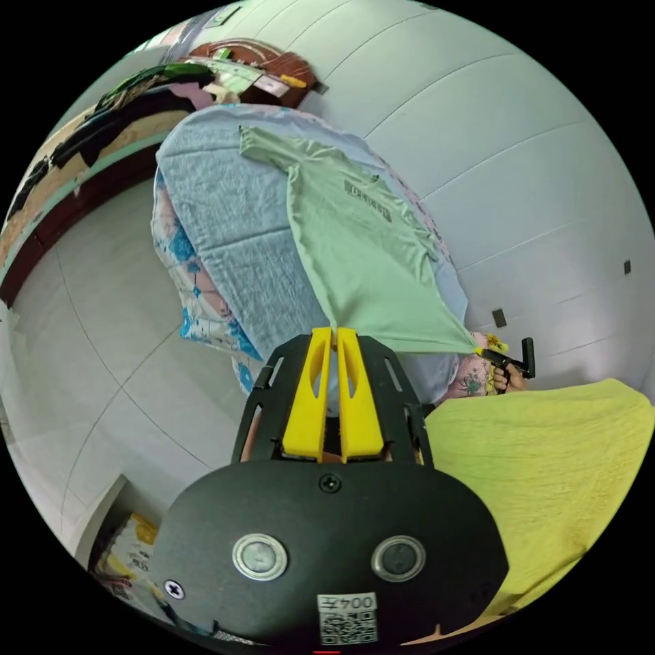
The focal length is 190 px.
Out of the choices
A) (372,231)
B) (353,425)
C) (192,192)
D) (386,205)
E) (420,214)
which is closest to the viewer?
(353,425)

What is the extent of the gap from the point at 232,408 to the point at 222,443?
0.801ft

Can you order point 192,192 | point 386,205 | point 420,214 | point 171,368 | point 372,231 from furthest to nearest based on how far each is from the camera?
point 420,214 > point 171,368 > point 386,205 > point 372,231 > point 192,192

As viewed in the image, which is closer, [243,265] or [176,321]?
[243,265]

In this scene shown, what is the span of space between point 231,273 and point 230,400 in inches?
43.13

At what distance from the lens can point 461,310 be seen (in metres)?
1.02

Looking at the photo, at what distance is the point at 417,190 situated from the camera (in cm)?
121.7

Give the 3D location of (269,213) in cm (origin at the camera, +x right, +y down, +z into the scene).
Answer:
(-14.1, -27.5, 37.8)

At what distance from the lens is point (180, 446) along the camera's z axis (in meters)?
0.84

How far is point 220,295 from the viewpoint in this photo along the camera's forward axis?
28.6 centimetres

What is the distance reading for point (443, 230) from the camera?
1351 millimetres

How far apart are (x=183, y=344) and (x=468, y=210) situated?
230.2 centimetres

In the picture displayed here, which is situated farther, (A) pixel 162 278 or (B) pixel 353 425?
(A) pixel 162 278

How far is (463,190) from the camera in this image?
1021 millimetres

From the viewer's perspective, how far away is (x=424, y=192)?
1200 millimetres

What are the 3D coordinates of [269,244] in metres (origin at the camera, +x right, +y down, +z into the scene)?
(-0.126, -0.184, 0.360)

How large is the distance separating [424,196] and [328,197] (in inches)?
49.64

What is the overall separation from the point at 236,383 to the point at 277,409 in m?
1.29

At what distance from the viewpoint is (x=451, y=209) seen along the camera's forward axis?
46.82 inches

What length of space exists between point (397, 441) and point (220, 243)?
1.268 feet

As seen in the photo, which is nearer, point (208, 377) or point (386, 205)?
point (386, 205)

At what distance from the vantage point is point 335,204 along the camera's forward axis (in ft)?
1.73

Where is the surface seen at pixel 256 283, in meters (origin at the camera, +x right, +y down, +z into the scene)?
(-0.135, -0.092, 0.327)
